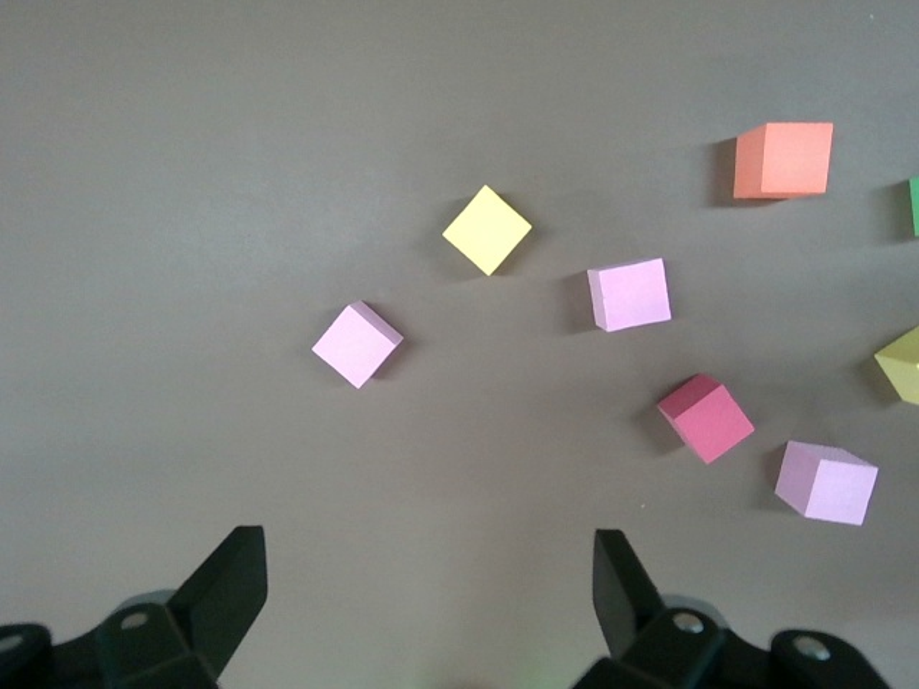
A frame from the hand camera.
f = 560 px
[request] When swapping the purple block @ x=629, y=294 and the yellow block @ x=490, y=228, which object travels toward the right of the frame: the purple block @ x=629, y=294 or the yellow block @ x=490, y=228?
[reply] The yellow block.
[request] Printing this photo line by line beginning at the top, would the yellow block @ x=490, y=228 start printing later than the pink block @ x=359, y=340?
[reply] No.
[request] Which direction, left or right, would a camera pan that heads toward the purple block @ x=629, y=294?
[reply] Right.
